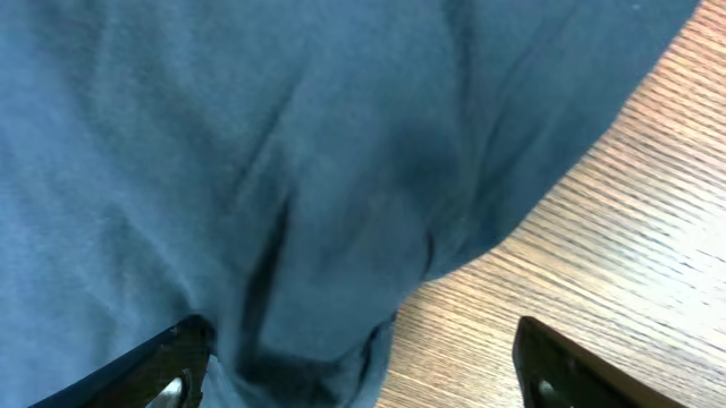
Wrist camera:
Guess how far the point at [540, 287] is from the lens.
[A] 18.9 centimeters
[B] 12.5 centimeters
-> [B]
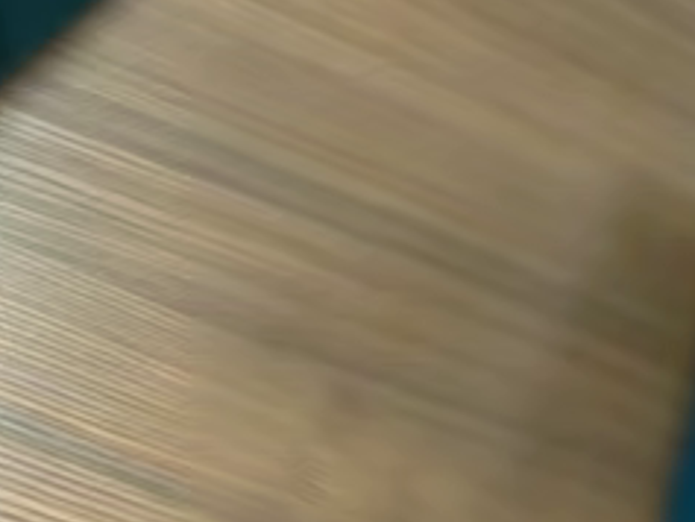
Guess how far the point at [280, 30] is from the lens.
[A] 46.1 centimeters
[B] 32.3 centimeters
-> [B]
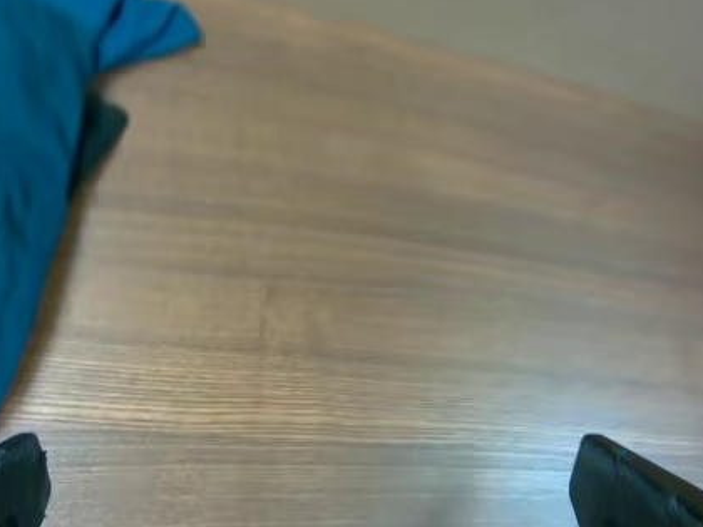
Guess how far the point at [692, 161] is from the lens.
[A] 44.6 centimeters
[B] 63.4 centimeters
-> [B]
